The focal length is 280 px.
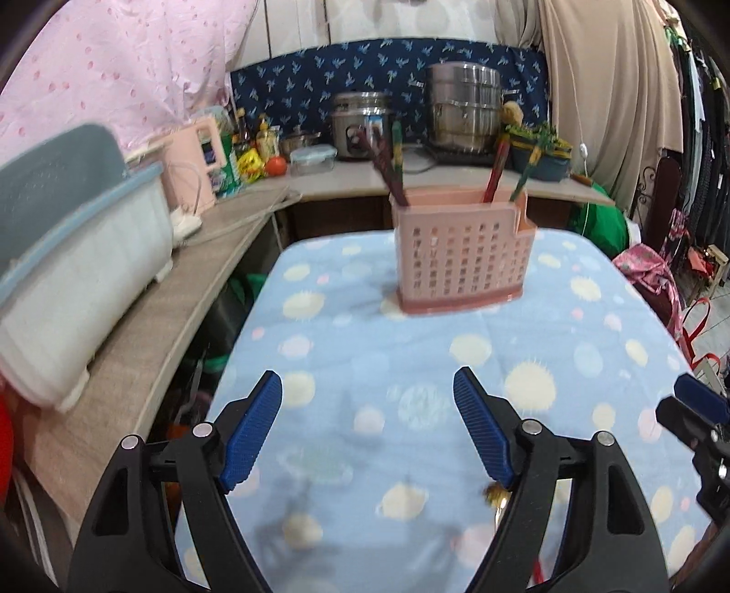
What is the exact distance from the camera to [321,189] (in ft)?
2.361

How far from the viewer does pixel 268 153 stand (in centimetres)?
96.1

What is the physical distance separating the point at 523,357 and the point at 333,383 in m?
0.221

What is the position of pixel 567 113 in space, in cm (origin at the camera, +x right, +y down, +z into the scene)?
(89.6, -81.1, 80.1)

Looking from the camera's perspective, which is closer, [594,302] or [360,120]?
[594,302]

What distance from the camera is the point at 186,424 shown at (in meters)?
0.457

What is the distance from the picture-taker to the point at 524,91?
33.09 inches

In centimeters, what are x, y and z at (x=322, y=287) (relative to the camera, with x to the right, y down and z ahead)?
(-6.7, -1.2, 43.4)

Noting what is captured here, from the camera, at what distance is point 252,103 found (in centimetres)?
99.7

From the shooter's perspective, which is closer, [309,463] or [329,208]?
[309,463]

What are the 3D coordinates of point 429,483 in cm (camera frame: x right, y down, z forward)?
(5.5, 16.4, 20.0)

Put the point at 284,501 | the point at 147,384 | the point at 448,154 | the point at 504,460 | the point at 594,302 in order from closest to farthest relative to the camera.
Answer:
the point at 504,460
the point at 284,501
the point at 147,384
the point at 594,302
the point at 448,154

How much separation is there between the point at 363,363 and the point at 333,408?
6.6 cm

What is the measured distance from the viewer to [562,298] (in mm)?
353

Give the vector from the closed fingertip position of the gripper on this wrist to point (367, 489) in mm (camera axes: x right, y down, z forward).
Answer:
(2, 134, 72)

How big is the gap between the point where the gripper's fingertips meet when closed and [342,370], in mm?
186

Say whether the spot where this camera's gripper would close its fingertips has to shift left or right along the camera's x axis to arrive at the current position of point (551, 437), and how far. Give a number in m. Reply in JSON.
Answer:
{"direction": "right", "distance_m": 0.056}

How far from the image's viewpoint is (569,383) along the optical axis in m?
0.246

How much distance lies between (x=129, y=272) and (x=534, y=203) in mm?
1072

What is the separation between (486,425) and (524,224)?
339mm

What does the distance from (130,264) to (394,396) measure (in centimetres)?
38.8

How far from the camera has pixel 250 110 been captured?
101.9 centimetres

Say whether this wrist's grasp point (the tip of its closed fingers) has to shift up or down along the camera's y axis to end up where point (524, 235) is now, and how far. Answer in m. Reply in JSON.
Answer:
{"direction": "up", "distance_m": 0.110}

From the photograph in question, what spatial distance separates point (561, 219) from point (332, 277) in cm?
89.6

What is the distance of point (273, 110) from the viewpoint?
3.393 ft

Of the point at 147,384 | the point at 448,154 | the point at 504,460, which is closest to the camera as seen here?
the point at 504,460
